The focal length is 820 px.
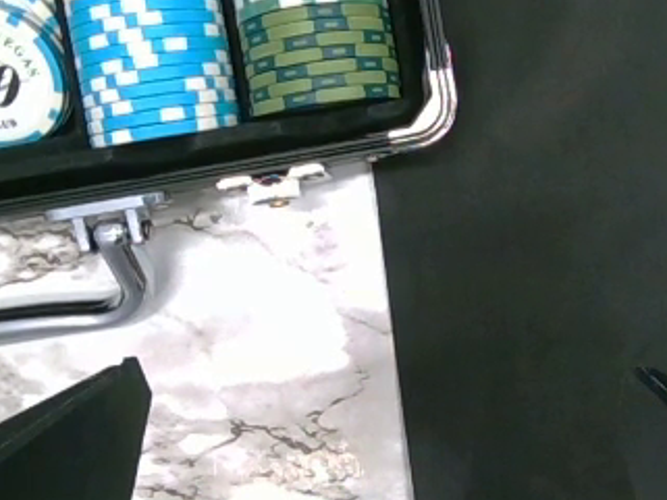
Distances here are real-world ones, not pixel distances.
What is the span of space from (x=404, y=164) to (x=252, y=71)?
5.8cm

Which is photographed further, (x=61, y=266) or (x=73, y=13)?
(x=61, y=266)

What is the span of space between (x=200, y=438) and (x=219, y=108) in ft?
0.349

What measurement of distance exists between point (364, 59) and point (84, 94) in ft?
0.237

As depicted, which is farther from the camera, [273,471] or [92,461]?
[273,471]

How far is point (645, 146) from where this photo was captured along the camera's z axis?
0.782 feet

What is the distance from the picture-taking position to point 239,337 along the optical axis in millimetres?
256

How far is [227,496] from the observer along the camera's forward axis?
259 mm

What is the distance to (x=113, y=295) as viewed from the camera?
251 millimetres

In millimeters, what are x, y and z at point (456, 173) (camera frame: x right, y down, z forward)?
(37, -23, 245)

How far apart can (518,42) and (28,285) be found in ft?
0.550

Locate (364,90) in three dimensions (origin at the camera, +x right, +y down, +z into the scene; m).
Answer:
(0.008, -0.039, 0.203)

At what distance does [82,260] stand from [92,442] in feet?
0.463

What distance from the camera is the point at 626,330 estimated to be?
0.795 feet

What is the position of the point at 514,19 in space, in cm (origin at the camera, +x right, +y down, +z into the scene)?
(5.4, -6.9, 24.1)

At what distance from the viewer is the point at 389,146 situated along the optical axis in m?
0.213

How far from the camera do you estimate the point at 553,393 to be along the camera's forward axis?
0.246 m

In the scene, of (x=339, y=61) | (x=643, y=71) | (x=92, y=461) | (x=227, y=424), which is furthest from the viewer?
(x=227, y=424)

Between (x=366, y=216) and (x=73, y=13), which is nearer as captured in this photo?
(x=73, y=13)

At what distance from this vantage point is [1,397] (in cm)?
26.5

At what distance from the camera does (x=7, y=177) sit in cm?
22.1

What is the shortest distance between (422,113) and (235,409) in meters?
0.111

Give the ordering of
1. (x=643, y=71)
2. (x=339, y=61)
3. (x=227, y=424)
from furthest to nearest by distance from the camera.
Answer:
(x=227, y=424)
(x=643, y=71)
(x=339, y=61)
